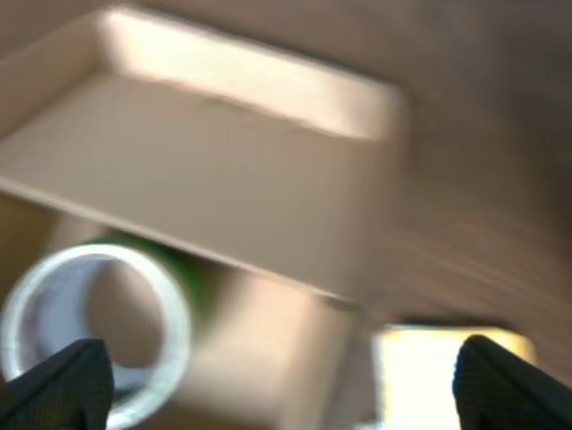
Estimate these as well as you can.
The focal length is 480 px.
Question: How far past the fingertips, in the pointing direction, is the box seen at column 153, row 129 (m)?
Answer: 0.218 meters

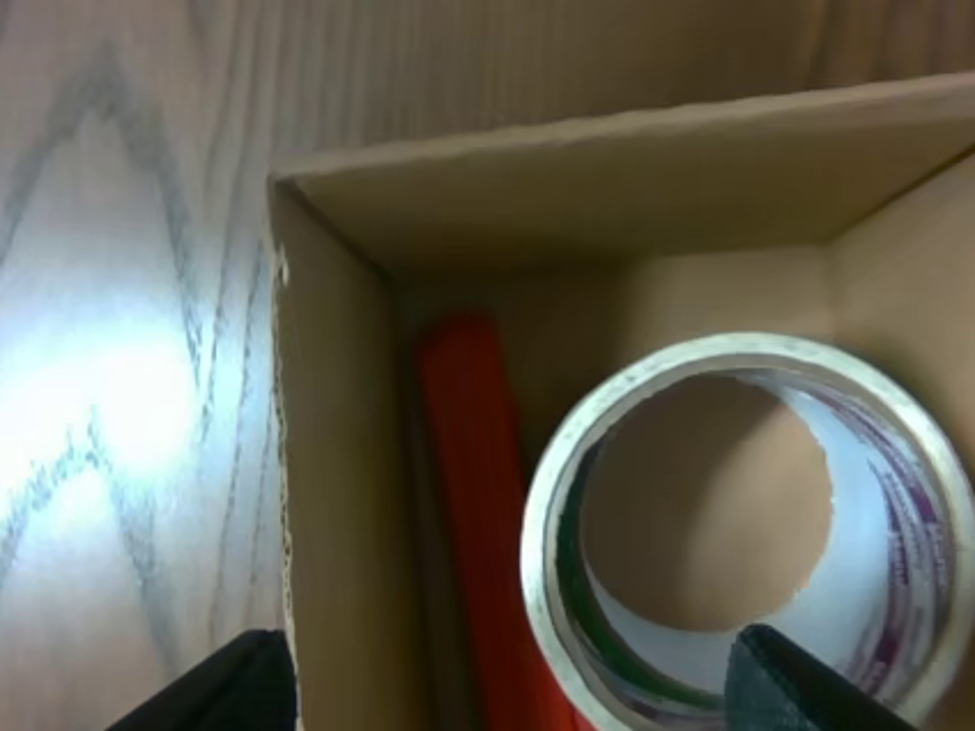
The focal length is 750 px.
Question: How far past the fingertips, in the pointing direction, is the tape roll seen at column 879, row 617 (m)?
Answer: 0.070 meters

